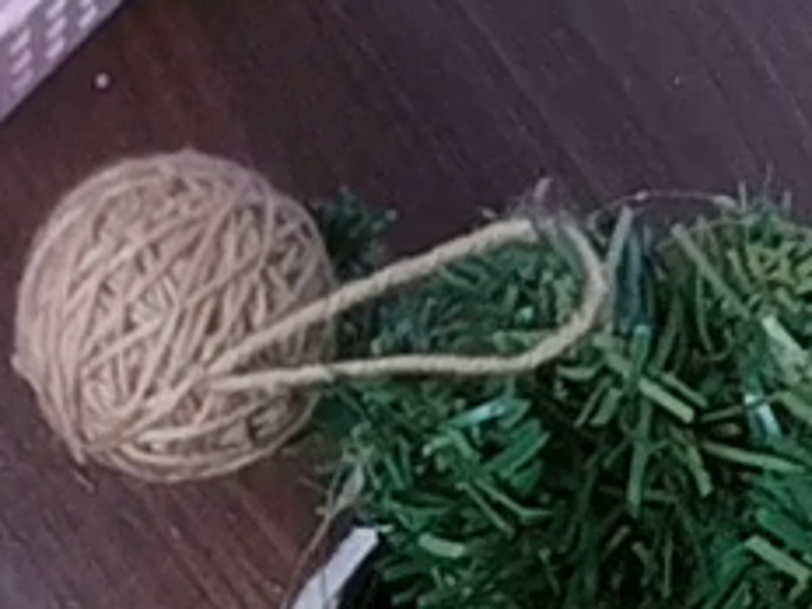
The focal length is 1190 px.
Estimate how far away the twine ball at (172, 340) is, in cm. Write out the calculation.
Physical size ≈ 5.2 cm
Edges: (166, 478), (182, 153)
Size in pixels = √((182 − 166)² + (478 − 153)²) = 325 px
Depth = focal length × physical size / size in pixels = 1190 × 5.2 / 325 = 19.0 cm
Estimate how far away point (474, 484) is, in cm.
14.7
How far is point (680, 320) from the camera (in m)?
0.163
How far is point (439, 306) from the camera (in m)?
0.162
